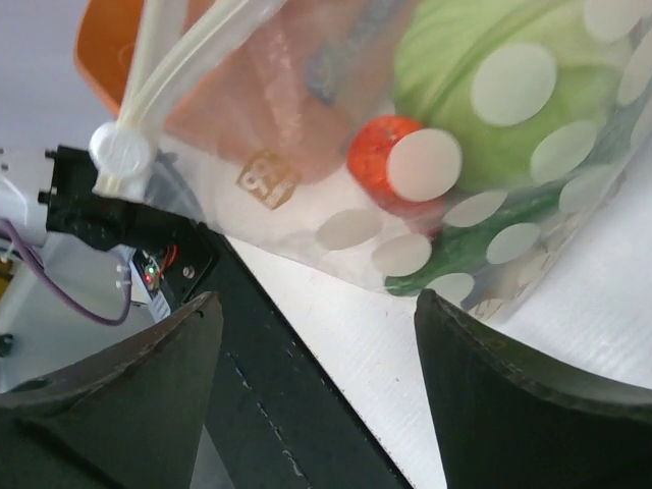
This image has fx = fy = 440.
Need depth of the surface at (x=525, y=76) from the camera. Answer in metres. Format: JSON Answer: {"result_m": 0.138}
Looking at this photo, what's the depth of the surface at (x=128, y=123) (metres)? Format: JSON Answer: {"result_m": 0.124}
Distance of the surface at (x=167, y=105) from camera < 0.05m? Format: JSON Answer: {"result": false}
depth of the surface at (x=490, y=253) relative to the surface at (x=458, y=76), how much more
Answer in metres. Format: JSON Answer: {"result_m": 0.059}
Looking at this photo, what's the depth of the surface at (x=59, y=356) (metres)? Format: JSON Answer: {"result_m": 0.623}
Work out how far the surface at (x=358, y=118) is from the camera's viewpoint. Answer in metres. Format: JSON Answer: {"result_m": 0.141}
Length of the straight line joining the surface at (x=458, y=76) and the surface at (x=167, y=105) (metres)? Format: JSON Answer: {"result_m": 0.087}
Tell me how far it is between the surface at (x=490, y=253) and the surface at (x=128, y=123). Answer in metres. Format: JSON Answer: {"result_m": 0.151}
